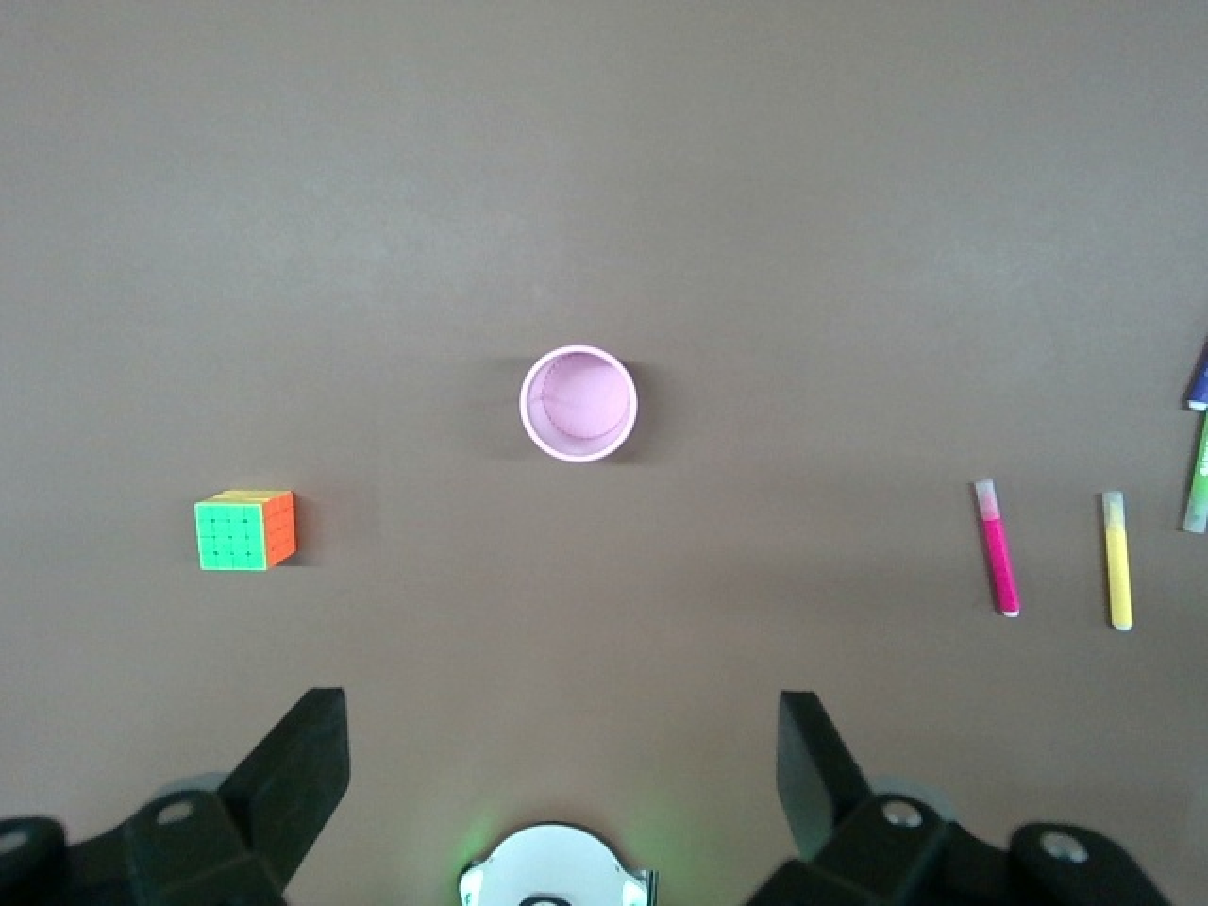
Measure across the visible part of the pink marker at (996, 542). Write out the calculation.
True size ≈ 13.1 cm
Edges: (984, 480), (1011, 616)
Size in the image = √((1011 - 984)² + (616 - 480)²) = 139 px
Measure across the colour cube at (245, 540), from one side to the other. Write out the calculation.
True size ≈ 6.8 cm
Edges: (245, 491), (245, 569)
Size in the image = 569 - 491 = 78 px
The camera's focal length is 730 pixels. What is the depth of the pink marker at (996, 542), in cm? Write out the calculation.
Distance from the camera = focal length · true size / size in the image = 730 · 13.1 / 139 = 68.8 cm
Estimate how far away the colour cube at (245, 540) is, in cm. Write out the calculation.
Distance from the camera = focal length · true size / size in the image = 730 · 6.8 / 78 = 63.6 cm
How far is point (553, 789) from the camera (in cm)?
71.9
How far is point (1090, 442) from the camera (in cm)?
65.2
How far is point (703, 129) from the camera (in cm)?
61.8
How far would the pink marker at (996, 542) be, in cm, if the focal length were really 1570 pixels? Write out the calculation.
Distance from the camera = focal length · true size / size in the image = 1570 · 13.1 / 139 = 148.0 cm
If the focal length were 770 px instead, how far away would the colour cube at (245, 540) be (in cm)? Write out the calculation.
Distance from the camera = focal length · true size / size in the image = 770 · 6.8 / 78 = 67.1 cm
